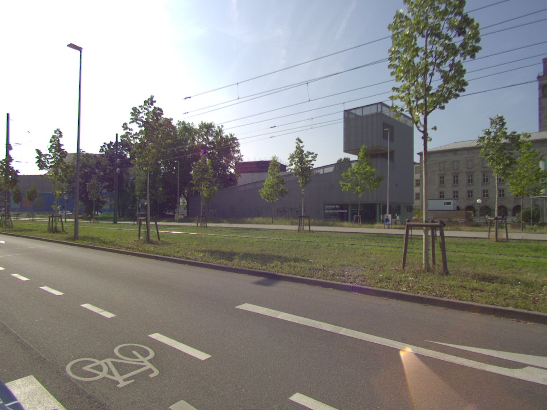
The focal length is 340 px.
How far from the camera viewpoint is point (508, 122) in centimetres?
1567

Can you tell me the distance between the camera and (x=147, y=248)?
11.4 metres

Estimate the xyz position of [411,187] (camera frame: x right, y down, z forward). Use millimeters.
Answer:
(17363, -2128, 44172)

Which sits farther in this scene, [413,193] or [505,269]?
[413,193]

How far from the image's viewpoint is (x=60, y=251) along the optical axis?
11915mm

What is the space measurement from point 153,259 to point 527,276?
8578mm

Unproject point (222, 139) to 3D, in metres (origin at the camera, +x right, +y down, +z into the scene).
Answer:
(-10.85, -13.57, 72.03)

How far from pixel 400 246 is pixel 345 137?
30.6 meters

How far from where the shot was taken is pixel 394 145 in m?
40.8

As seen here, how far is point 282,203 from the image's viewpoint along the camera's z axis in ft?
156

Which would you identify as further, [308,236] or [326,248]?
[308,236]

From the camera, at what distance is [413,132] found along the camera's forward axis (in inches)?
1774

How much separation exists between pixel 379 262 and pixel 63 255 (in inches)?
381

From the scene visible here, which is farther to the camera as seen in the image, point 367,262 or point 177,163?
point 177,163

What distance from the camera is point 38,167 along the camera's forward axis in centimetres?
1868

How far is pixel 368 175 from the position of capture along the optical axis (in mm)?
33897

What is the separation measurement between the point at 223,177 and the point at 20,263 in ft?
211

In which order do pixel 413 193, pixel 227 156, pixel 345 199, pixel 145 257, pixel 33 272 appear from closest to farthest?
pixel 33 272
pixel 145 257
pixel 345 199
pixel 413 193
pixel 227 156

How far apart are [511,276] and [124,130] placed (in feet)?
42.5

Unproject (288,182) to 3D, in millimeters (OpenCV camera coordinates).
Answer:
(2034, -2914, 46743)

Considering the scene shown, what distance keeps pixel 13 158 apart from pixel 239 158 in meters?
49.0

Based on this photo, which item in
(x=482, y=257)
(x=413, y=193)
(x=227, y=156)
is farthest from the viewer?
(x=227, y=156)

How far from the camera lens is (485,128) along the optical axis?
15927 millimetres
